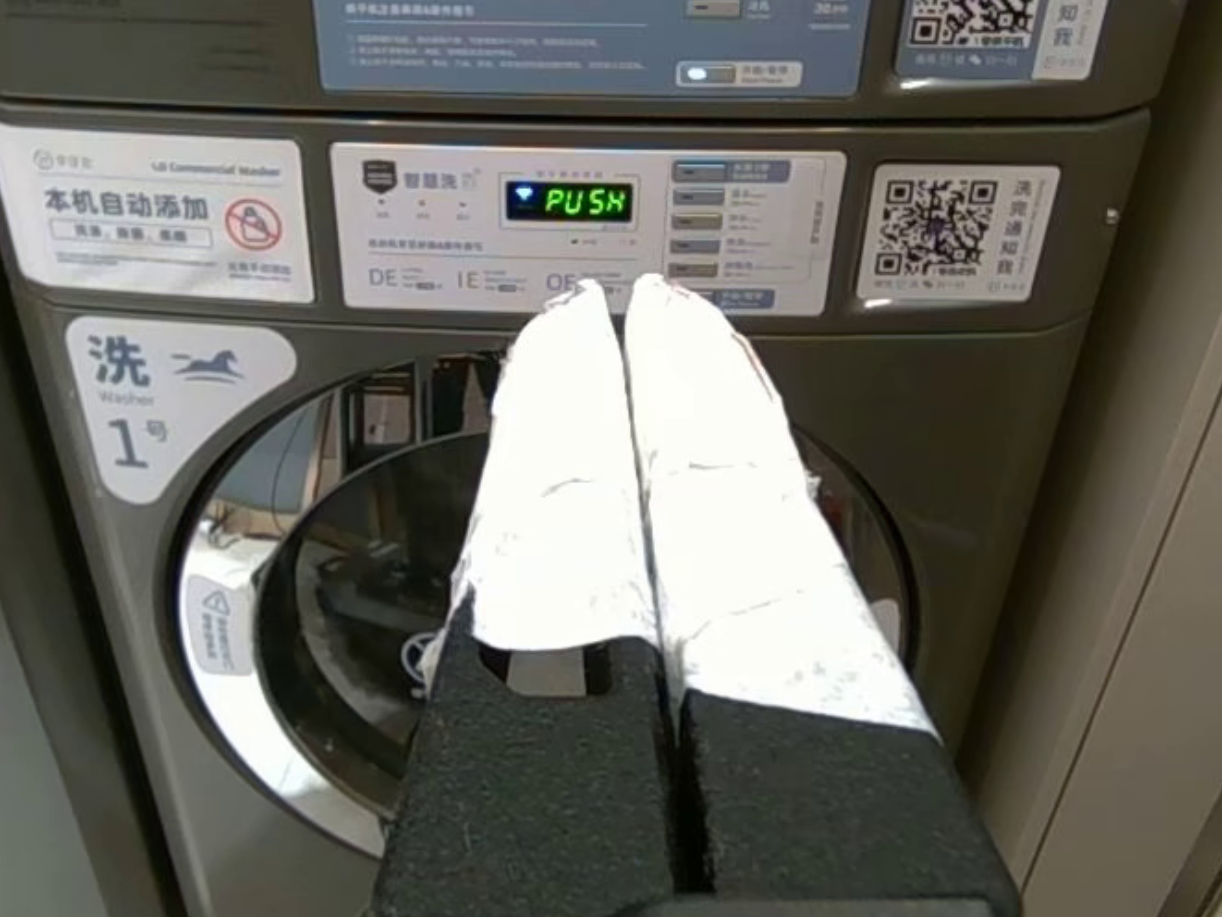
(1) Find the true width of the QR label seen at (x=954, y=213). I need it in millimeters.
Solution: roughly 104 millimeters
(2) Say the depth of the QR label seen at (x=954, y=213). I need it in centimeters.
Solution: roughly 68.3 centimeters
